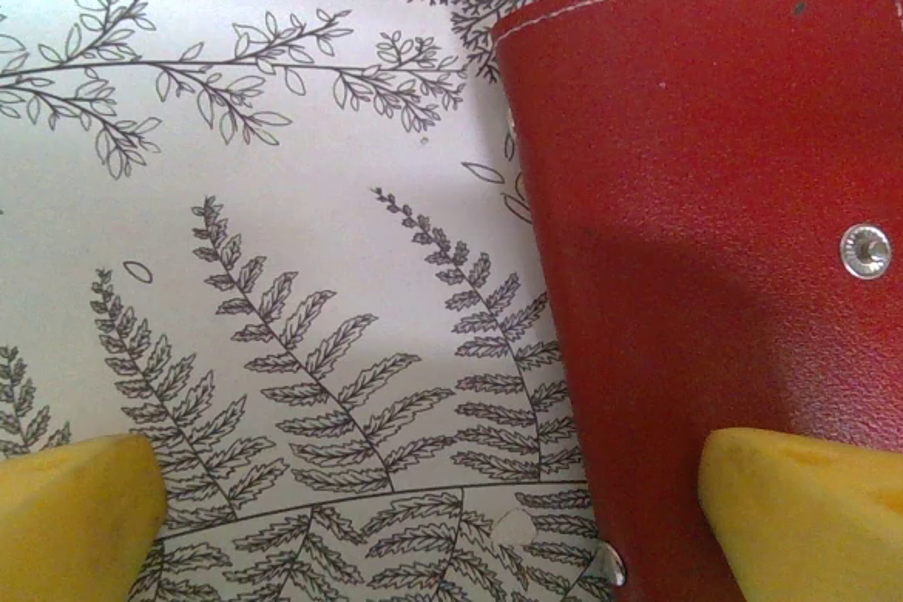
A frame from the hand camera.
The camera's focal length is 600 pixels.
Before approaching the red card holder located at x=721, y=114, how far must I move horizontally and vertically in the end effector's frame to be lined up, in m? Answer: Move the gripper 0.043m right and 0.047m up.
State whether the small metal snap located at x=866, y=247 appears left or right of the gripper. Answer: I'd say right.
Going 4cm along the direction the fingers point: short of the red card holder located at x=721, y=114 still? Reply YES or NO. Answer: NO.
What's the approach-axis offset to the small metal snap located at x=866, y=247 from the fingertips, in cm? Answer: The small metal snap located at x=866, y=247: 1.5cm.
